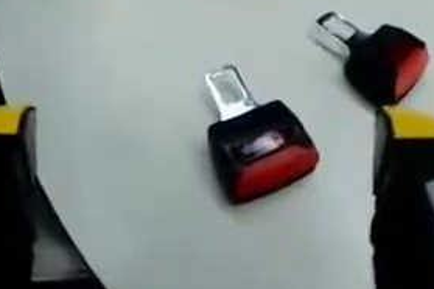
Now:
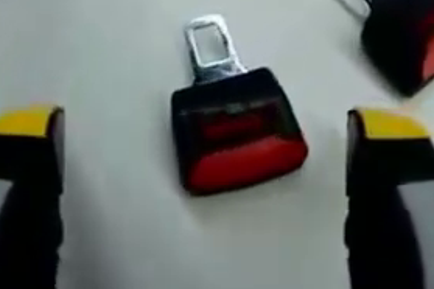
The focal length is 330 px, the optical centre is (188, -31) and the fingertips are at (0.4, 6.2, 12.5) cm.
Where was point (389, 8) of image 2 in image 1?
[364, 47]
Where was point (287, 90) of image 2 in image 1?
[298, 116]
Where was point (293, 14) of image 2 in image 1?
[288, 61]
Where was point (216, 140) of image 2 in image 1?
[250, 157]
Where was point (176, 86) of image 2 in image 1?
[208, 121]
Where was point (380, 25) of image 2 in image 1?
[358, 61]
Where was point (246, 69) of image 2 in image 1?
[262, 102]
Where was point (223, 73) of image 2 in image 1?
[243, 108]
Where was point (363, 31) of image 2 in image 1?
[345, 68]
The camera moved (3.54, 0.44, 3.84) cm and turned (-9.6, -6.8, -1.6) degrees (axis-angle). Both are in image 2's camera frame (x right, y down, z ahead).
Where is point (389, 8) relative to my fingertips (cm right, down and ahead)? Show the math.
Same point in image 1: (364, 47)
Lens distortion: too large to triangulate
Estimated depth ~ 13.9 cm
Right of the camera ~ 9.8 cm
Down from the camera ~ 1.9 cm
Offset = (right, down, depth) - fingertips = (9.8, 1.9, 13.9) - (0.4, 6.2, 12.5) = (9.4, -4.3, 1.4) cm
Is that point where the fingertips would close? no
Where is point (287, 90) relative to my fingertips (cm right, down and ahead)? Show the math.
Same point in image 1: (298, 116)
Lens distortion: too large to triangulate
Estimated depth ~ 14.7 cm
Right of the camera ~ 4.8 cm
Down from the camera ~ 5.9 cm
Offset = (right, down, depth) - fingertips = (4.8, 5.9, 14.7) - (0.4, 6.2, 12.5) = (4.4, -0.3, 2.2) cm
Is that point where the fingertips would close? no
